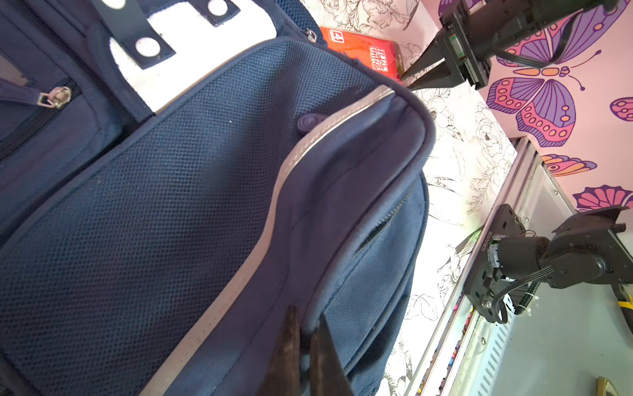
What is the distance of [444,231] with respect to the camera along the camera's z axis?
0.354m

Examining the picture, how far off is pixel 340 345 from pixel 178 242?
0.111 meters

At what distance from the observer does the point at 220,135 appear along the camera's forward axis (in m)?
0.146

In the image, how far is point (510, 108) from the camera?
501 millimetres

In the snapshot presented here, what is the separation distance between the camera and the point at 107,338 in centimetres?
11.6

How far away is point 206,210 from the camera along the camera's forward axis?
0.137 metres

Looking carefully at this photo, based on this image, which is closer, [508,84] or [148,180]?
[148,180]

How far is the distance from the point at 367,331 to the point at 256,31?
21.1 cm

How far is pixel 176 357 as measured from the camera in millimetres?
125

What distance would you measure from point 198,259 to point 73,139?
0.097 metres

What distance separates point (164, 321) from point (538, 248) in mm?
458

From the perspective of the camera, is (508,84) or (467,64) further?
(508,84)

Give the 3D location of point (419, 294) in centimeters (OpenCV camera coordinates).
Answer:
(16.3, 13.3, 31.2)

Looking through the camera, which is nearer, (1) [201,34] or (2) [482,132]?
(1) [201,34]

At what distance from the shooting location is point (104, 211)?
0.396 ft

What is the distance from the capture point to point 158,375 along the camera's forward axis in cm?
12.2

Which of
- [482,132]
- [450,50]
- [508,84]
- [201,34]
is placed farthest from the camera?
[508,84]

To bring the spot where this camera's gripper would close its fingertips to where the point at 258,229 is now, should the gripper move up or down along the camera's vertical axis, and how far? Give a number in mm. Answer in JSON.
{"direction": "up", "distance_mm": 29}

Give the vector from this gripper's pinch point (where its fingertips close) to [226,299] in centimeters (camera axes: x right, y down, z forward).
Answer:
(-4.6, 0.9, 4.0)

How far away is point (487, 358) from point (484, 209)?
223mm

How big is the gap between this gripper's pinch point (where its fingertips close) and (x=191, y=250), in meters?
0.079

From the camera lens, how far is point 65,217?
4.51 inches

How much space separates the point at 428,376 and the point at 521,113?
0.544m

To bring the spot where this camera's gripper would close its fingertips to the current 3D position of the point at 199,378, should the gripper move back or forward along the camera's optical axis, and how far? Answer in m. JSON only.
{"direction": "forward", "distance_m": 0.031}

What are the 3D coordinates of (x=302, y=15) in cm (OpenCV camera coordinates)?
(-0.1, -17.4, 23.2)

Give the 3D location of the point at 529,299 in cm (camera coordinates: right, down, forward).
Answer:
(40.3, 17.6, 39.5)

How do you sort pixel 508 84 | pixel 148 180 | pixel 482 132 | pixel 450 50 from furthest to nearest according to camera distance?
pixel 508 84, pixel 482 132, pixel 450 50, pixel 148 180
